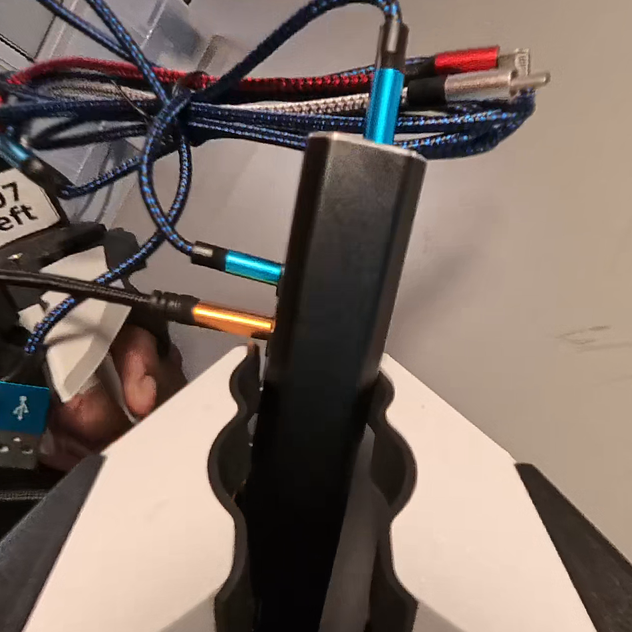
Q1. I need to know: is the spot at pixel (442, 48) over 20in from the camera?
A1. no

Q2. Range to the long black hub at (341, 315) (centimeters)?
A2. 11cm

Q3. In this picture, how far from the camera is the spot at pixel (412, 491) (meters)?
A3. 0.08m

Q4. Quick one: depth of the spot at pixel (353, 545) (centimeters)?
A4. 17cm

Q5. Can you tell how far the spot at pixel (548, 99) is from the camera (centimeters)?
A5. 20cm

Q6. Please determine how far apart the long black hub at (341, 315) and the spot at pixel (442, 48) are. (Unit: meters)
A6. 0.20m

